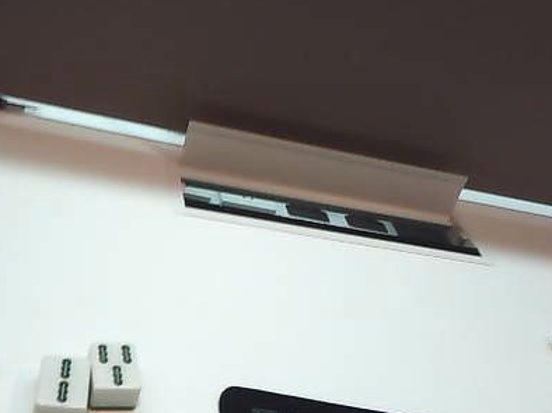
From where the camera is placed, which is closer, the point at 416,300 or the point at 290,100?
the point at 416,300

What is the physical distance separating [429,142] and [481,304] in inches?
9.08

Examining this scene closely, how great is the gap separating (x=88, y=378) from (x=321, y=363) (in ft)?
0.678

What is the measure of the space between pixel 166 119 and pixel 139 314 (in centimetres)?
30.9

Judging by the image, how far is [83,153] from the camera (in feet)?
2.306

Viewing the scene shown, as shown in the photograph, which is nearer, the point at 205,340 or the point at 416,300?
the point at 205,340

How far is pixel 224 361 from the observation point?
49.7cm

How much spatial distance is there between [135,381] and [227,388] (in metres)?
0.080

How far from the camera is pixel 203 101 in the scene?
74.7 cm

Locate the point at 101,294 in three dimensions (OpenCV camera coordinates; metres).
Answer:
(-0.145, 0.073, 0.517)

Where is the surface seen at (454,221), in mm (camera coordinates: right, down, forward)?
(233, 21, 860)

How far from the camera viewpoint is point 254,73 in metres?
0.737

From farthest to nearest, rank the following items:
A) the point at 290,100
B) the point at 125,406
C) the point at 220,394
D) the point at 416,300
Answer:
the point at 290,100 > the point at 416,300 > the point at 220,394 > the point at 125,406

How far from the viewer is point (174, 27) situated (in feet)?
2.261

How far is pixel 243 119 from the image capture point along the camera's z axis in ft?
2.528

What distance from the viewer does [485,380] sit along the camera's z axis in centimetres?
59.1

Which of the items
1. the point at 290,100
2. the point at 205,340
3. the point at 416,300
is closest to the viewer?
the point at 205,340

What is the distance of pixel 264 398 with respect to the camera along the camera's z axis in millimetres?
474

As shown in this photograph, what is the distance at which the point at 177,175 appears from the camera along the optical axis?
2.396ft

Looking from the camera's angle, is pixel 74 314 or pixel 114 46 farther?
pixel 114 46

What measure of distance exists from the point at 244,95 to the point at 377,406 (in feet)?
1.296

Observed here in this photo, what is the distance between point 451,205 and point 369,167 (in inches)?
5.39

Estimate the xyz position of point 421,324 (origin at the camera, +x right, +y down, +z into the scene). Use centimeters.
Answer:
(14.2, 11.6, 63.5)
